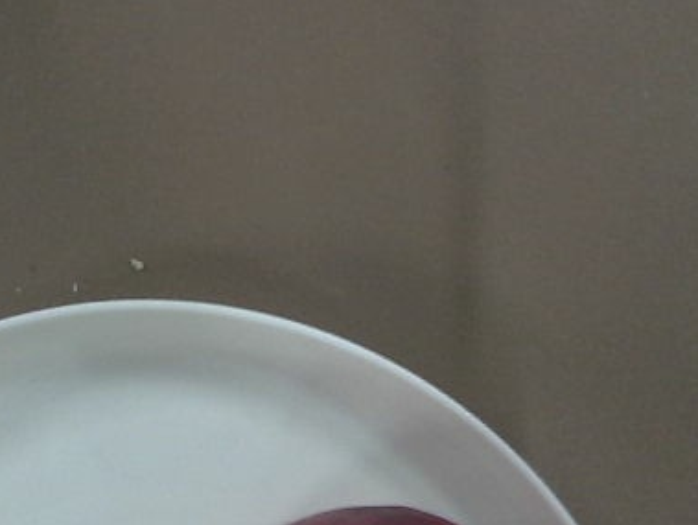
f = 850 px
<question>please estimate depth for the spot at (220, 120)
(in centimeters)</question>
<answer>Approx. 17.6 centimeters</answer>
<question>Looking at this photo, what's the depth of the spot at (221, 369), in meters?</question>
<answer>Approx. 0.163 meters</answer>
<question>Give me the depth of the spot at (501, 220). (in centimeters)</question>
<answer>Approx. 17.8 centimeters</answer>
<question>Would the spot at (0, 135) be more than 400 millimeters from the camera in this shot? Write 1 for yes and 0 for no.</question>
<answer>0</answer>
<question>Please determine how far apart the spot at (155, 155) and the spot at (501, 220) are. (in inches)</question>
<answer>Approx. 2.9 inches</answer>
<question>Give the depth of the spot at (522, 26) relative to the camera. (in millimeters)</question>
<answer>Approx. 181 millimeters</answer>
